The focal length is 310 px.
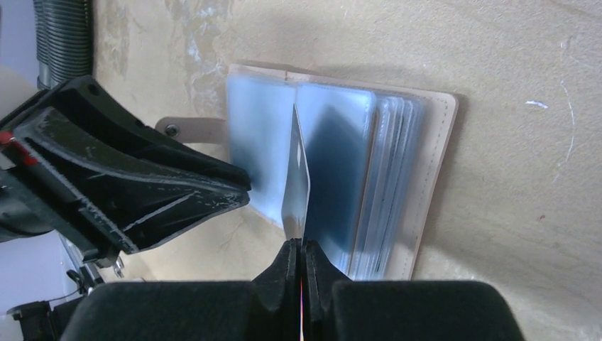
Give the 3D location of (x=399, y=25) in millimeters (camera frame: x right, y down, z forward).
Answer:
(43, -70, 144)

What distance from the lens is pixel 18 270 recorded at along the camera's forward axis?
0.76m

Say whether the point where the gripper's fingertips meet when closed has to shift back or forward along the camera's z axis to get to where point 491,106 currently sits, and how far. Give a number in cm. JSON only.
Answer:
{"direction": "back", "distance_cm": 2.4}

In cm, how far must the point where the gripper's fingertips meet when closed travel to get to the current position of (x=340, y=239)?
2.2

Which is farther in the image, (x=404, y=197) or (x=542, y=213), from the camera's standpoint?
(x=404, y=197)

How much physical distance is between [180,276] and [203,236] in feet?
0.28

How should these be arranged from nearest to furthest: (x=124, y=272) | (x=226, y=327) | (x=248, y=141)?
1. (x=226, y=327)
2. (x=248, y=141)
3. (x=124, y=272)

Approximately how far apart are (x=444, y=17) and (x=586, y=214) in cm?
9.4

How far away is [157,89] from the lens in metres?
0.31

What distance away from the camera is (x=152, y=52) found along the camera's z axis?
0.31m

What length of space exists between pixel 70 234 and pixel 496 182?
0.23 meters

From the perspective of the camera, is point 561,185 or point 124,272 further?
point 124,272

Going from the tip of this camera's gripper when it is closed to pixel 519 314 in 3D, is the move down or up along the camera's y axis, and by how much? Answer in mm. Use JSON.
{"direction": "down", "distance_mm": 33}

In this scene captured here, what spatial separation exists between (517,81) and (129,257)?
0.51 metres

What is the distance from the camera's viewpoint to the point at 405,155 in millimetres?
139

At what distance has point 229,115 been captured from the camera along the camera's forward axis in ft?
0.73

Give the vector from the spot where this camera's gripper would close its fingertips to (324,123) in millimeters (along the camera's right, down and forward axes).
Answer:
(11, -52, 6)

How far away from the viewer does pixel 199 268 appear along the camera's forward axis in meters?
0.31

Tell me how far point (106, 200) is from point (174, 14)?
183 mm

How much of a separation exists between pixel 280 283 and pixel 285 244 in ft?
0.14

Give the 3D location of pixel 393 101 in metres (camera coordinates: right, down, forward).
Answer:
(0.037, -0.032, 0.132)

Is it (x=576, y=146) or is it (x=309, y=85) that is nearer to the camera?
(x=576, y=146)

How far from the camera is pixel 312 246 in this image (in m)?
0.12

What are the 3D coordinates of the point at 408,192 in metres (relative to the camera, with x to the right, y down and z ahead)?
(0.050, 0.008, 0.151)

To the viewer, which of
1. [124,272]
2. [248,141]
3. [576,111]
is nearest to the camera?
[576,111]

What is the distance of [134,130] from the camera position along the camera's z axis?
192 millimetres

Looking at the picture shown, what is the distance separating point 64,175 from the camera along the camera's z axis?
160 mm
